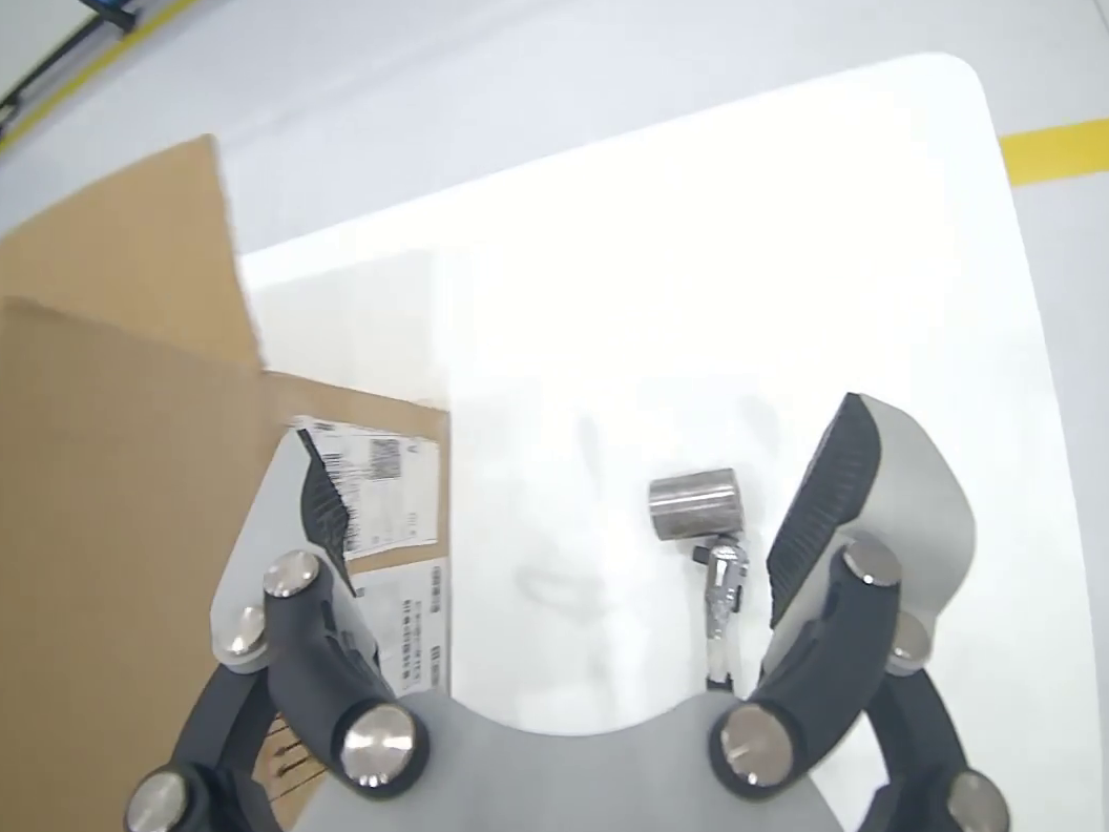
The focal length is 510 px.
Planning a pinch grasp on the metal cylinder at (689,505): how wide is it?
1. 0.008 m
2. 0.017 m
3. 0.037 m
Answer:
3
